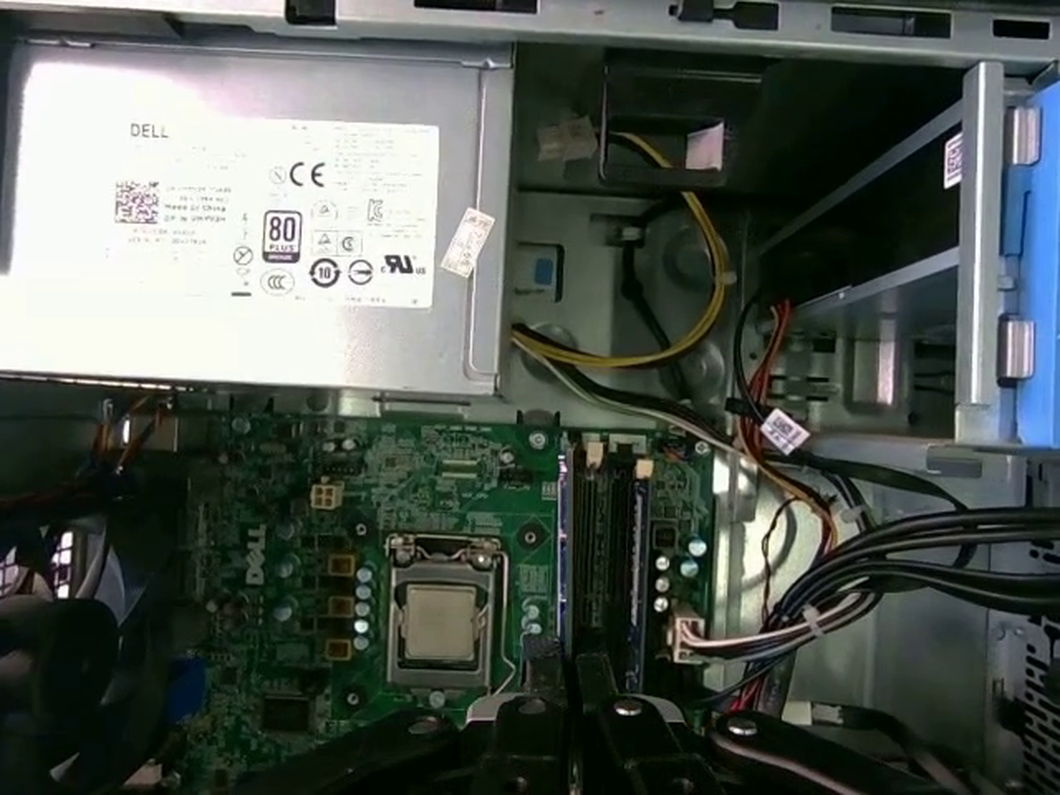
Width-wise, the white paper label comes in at 41 millimetres.
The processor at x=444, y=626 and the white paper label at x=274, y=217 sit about 196 millimetres from each other.
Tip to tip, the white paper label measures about 83 millimetres.
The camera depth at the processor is 286 millimetres.
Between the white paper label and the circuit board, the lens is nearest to the white paper label.
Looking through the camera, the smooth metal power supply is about 150 millimetres away.
